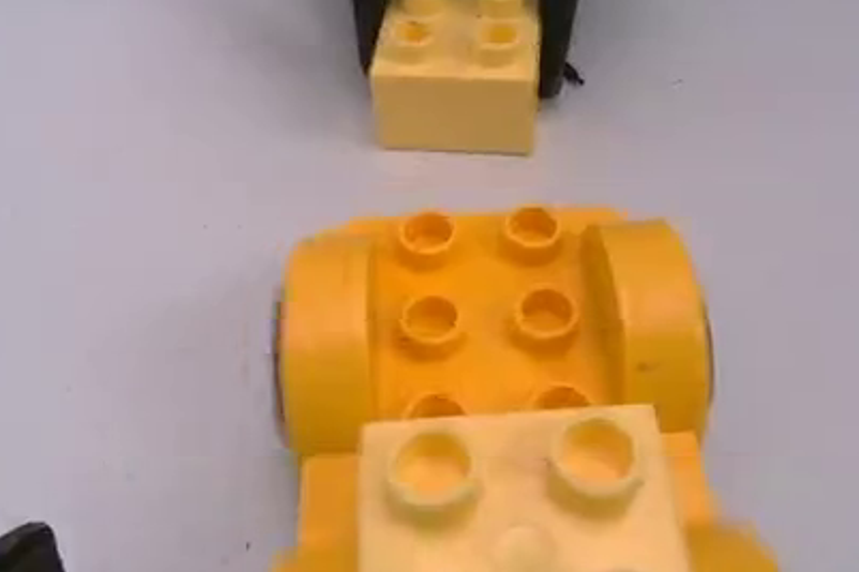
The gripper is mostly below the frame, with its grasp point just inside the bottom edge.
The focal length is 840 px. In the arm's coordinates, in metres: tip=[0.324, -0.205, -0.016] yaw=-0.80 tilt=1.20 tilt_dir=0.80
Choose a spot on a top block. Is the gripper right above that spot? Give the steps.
Top block: pixel (521, 551)
Spot straight below the gripper: (474, 562)
Offset right in the image ~ 0.005 m
Offset up in the image ~ -0.005 m
Image right, in the arm's axes = (cos(yaw), sin(yaw)) = (cos(-0.80), sin(-0.80)) = (0.697, -0.717)
Image up, in the arm's axes = (-sin(yaw), cos(yaw)) = (0.717, 0.697)
Move = offset right * image right + offset up * image up = 0.005 * (0.697, -0.717) + (-0.005) * (0.717, 0.697) = (0.000, -0.007) m
Goal = tip + move = (0.324, -0.205) + (0.000, -0.007) = (0.324, -0.212) m
Length of the move = sqrt(0.000**2 + (-0.007)**2) = 0.007 m
Lined up (within 0.02 m)? 0.007 < 0.02, so yes
